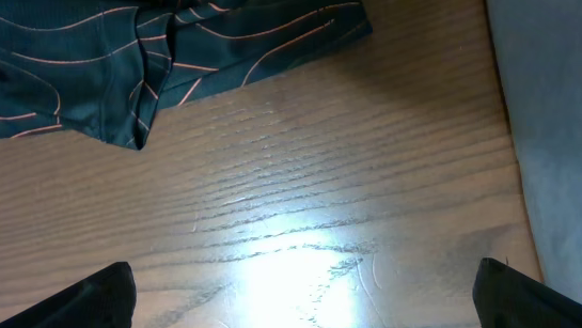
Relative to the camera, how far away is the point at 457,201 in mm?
178

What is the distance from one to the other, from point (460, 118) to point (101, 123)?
0.631 feet

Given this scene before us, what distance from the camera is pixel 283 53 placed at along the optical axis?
176 millimetres

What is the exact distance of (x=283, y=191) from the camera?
0.624ft

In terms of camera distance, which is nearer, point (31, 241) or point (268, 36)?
point (268, 36)

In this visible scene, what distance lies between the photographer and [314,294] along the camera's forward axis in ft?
0.652

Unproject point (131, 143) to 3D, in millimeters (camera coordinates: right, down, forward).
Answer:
(-89, -11, 196)

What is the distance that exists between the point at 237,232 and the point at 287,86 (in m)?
0.086

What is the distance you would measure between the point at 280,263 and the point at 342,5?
5.54 inches

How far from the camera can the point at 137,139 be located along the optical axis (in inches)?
7.70

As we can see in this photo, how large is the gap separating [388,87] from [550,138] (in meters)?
0.076

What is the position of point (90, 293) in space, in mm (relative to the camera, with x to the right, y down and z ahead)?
(-46, 29, 79)

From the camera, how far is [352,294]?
0.641 ft

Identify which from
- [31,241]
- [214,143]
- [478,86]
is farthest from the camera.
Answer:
[31,241]

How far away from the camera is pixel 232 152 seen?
19.0cm

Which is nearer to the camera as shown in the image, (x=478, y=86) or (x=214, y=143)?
(x=478, y=86)

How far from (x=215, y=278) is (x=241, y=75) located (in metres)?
0.118

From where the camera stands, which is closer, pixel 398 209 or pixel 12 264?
pixel 398 209

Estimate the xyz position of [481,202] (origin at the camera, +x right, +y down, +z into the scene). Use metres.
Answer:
(0.099, 0.020, 0.176)

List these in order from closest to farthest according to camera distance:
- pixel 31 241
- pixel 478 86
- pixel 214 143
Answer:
pixel 478 86 < pixel 214 143 < pixel 31 241

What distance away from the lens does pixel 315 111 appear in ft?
0.589

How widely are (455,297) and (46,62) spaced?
26.0 centimetres

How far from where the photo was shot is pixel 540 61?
5.86 inches
